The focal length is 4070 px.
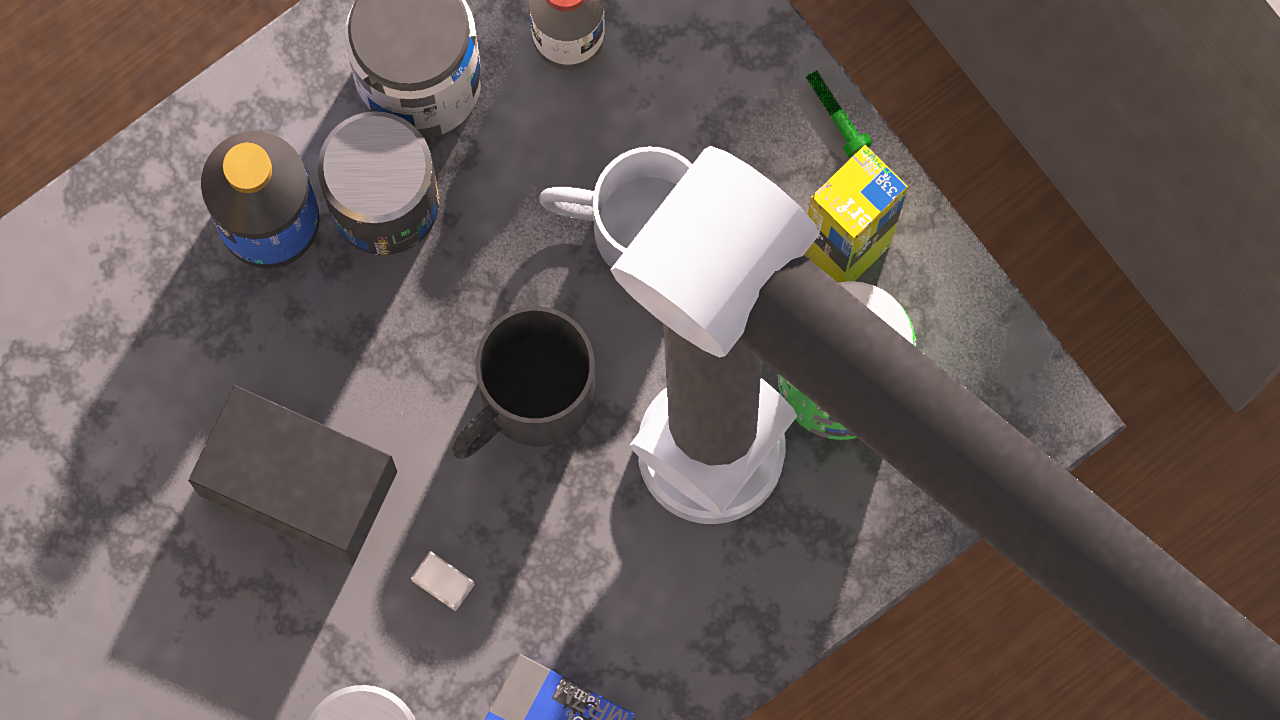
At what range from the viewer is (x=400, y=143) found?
8.631 feet

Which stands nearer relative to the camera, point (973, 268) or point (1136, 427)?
point (973, 268)

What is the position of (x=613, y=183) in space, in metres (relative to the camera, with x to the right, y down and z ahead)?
(-0.018, -0.117, 2.708)

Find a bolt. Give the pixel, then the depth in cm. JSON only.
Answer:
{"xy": [838, 115], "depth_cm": 273.3}

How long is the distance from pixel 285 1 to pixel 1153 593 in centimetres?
146.6

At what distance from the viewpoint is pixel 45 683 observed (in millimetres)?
2679

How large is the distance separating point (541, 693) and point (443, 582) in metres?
0.098

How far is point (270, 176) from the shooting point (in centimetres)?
258.8

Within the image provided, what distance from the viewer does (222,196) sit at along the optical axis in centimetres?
260.6

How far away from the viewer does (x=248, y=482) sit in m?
2.631

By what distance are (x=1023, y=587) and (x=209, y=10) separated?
2.737 ft

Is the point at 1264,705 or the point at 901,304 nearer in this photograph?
the point at 1264,705

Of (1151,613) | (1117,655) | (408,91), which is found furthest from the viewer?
(1117,655)

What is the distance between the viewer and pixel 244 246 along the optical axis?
2664mm

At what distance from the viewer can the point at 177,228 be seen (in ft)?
8.967

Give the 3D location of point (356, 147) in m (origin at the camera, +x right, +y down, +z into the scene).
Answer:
(-0.183, -0.137, 2.630)

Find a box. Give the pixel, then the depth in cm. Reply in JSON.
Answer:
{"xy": [293, 475], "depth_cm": 263.2}

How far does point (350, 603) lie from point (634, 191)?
335 millimetres

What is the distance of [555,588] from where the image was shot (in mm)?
2690
